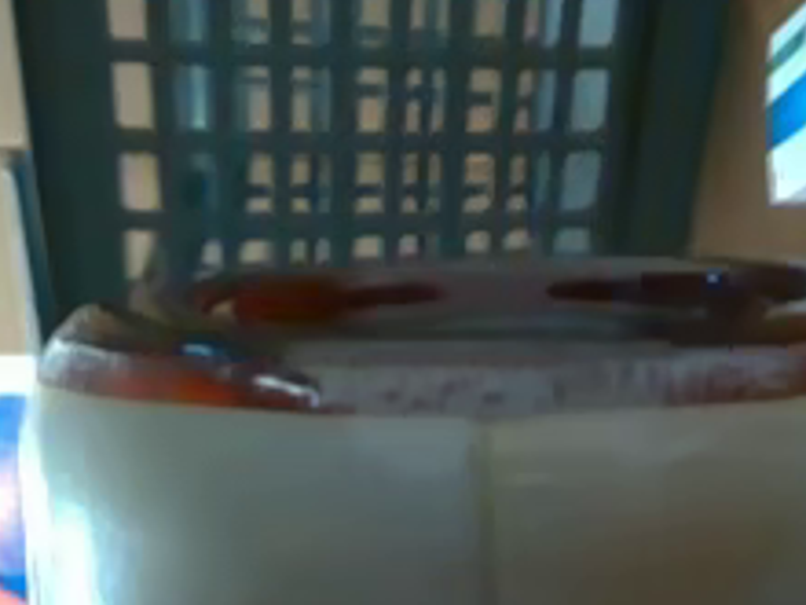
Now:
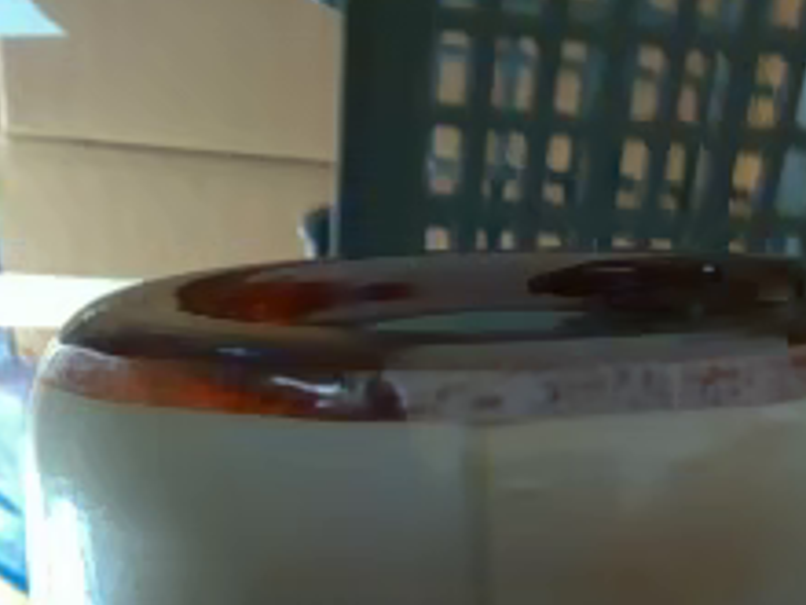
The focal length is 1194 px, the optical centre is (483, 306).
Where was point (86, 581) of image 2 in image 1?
on the gripper
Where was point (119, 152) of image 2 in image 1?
out of view
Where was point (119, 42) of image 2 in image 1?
out of view
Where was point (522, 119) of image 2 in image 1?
[198, 49]
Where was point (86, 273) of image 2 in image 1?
out of view
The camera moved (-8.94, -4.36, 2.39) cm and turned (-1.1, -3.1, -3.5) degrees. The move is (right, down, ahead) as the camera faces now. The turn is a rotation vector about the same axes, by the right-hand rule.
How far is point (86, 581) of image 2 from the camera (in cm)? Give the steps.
Match in image 1: it moves with the camera, so can't triangulate
Depth by eye ≈ 6.9 cm
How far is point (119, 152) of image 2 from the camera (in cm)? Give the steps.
Match in image 1: out of view, so can't triangulate
Depth by eye ≈ 94.8 cm
